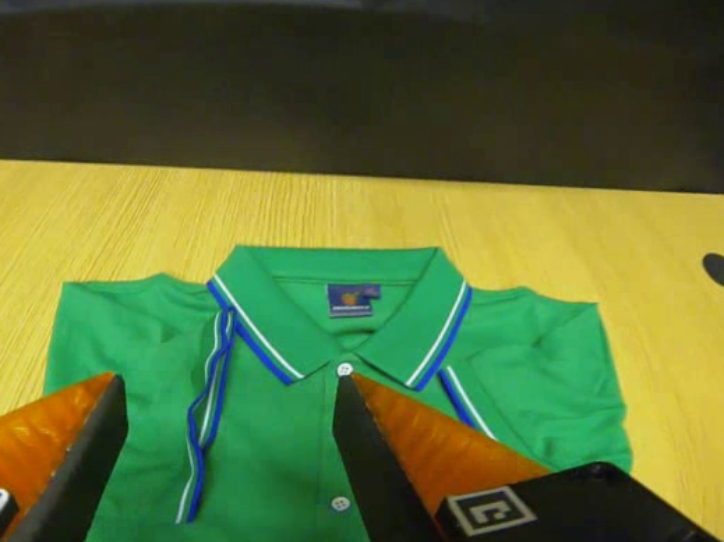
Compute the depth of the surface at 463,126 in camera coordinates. 34.1 centimeters.
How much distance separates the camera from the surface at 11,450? 7.5 centimeters.
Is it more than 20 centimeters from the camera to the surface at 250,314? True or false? True.
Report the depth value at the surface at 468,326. 27.2 centimeters.
